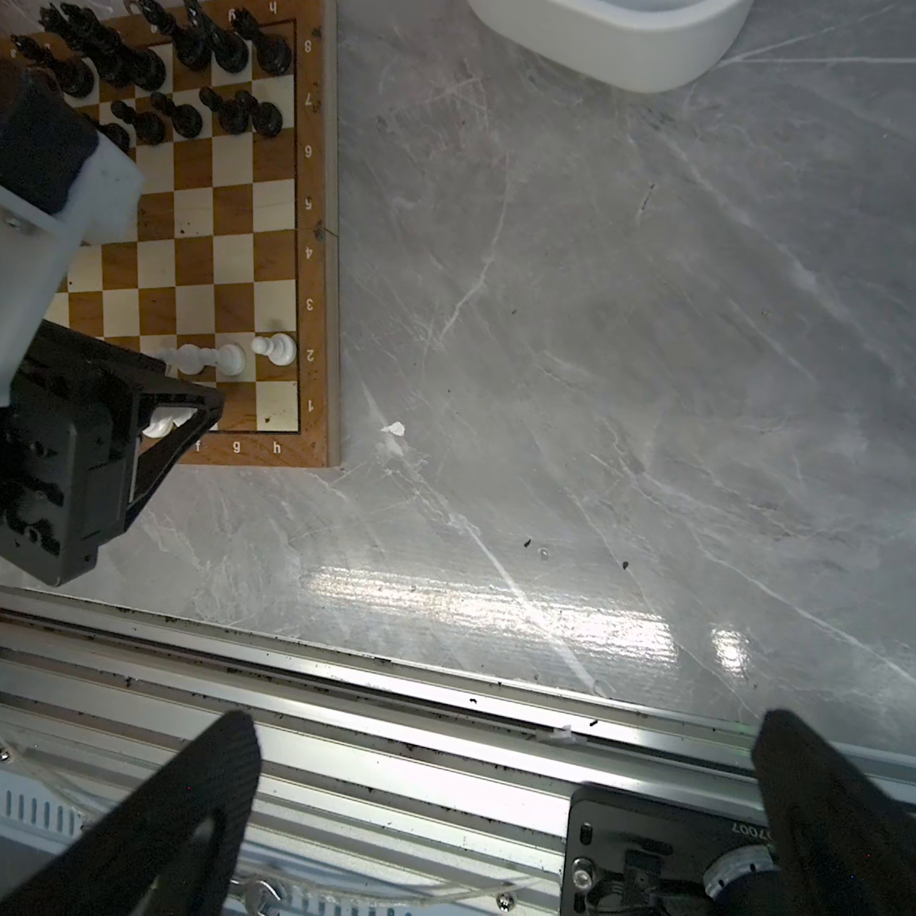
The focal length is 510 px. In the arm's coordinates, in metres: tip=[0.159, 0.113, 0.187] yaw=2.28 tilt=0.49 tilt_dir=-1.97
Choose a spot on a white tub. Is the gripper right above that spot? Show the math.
White tub: at (641, 46)
Spot straight below the gripper: (579, 535)
Offset right in the picture ≈ 0.028 m
Offset up in the picture ≈ 0.194 m
Picture right, in the arm's axes = (cos(yaw), sin(yaw)) = (cos(2.28), sin(2.28)) = (-0.651, 0.759)
Picture up, in the arm's axes = (-sin(yaw), cos(yaw)) = (-0.759, -0.651)
Move = offset right × picture right + offset up × picture up = 0.028 × (-0.651, 0.759) + 0.194 × (-0.759, -0.651) = (-0.165, -0.105) m
Target = tip + move = (0.159, 0.113) + (-0.165, -0.105) = (-0.006, 0.008) m
Length of the move = √((-0.165)² + (-0.105)²) = 0.196 m
Lined up (within 0.02 m)? 0.196 ≥ 0.02, so no
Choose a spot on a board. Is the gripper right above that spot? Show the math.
Board: at (219, 269)
Spot straight below the gripper: (579, 535)
Offset right in the picture ≈ -0.198 m
Offset up in the picture ≈ 0.136 m
Picture right, in the arm's axes = (cos(yaw), sin(yaw)) = (cos(2.28), sin(2.28)) = (-0.651, 0.759)
Picture up, in the arm's axes = (-sin(yaw), cos(yaw)) = (-0.759, -0.651)
Move = offset right × picture right + offset up × picture up = -0.198 × (-0.651, 0.759) + 0.136 × (-0.759, -0.651) = (0.026, -0.239) m
Target = tip + move = (0.159, 0.113) + (0.026, -0.239) = (0.185, -0.126) m
Length of the move = √(0.026² + (-0.239)²) = 0.240 m
Lined up (within 0.02 m)? 0.240 ≥ 0.02, so no
